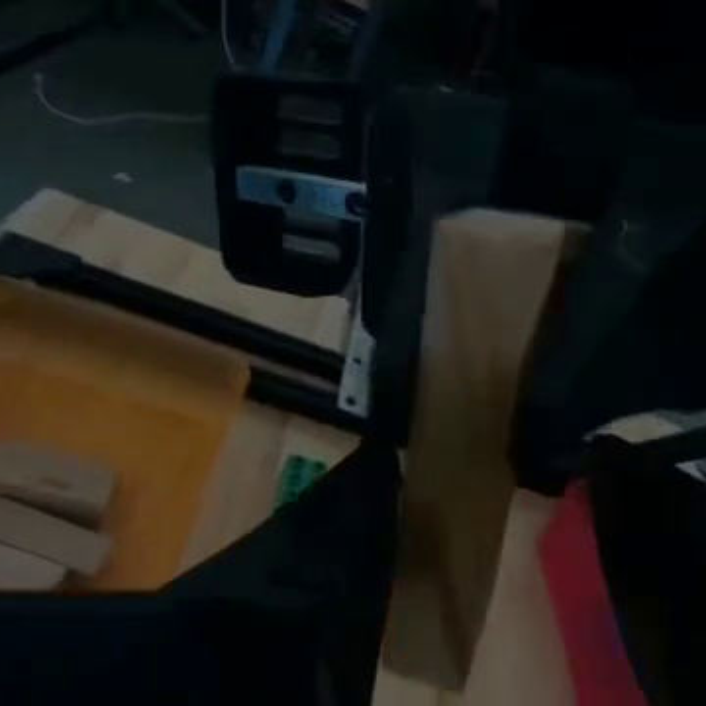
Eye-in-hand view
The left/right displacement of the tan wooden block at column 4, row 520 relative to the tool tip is twenty-six centimetres left.
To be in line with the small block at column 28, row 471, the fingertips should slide twenty-six centimetres left.
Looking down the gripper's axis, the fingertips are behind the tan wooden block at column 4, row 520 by twenty-one centimetres.
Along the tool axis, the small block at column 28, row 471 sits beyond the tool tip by twenty-four centimetres.
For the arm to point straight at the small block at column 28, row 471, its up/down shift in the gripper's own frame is fourteen centimetres down.
